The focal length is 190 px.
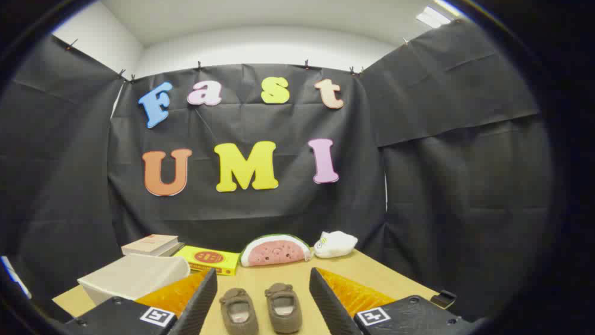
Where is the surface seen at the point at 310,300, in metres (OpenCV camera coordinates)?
(0.058, 0.443, 0.440)

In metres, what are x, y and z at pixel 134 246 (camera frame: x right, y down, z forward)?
(-0.669, 0.363, 0.513)

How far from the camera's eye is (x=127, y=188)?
86.6 cm

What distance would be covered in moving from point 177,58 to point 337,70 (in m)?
1.395

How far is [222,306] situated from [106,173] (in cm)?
127.4

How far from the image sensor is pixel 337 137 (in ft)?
4.027

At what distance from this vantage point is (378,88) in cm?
120.6

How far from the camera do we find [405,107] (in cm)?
100.5

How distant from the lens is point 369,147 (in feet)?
4.098

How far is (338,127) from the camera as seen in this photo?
4.088 ft

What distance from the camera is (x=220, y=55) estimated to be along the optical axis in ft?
4.111

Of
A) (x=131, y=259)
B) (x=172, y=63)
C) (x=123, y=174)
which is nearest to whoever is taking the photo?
(x=131, y=259)

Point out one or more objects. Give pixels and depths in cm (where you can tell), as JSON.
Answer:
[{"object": "black cloth wall", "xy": [450, 204]}, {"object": "yellow book", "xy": [208, 259], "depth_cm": 63.2}, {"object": "watermelon-slice plush", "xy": [275, 250], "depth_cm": 72.6}, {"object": "white plush", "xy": [334, 243], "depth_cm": 75.8}, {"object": "box", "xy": [130, 276]}]

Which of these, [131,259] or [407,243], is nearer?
[131,259]

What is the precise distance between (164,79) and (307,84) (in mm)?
1132

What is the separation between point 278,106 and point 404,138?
0.839 m

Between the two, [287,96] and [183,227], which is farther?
[287,96]

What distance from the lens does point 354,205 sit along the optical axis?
3.880 feet
